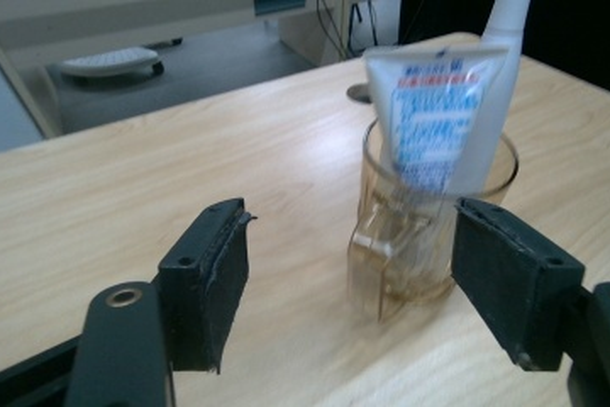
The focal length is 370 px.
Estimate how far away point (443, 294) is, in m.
0.239
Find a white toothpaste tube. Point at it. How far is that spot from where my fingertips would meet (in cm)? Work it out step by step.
Where the fingertips would meet: pixel (343, 227), depth ≈ 11.4 cm
White toothpaste tube: pixel (429, 83), depth ≈ 15.1 cm
Forward = object depth - fingertip depth = 15.1 - 11.4 = 3.7 cm
Right of the fingertips ≈ 3.9 cm
Down from the fingertips ≈ -5.7 cm
Straight-line distance = sqrt(forward^2 + right^2 + down^2) = sqrt(3.7^2 + 3.9^2 + (-5.7)^2) = 7.8 cm
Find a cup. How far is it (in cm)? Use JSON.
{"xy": [402, 236], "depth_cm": 17.9}
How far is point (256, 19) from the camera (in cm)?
132.3
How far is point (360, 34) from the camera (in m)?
1.749
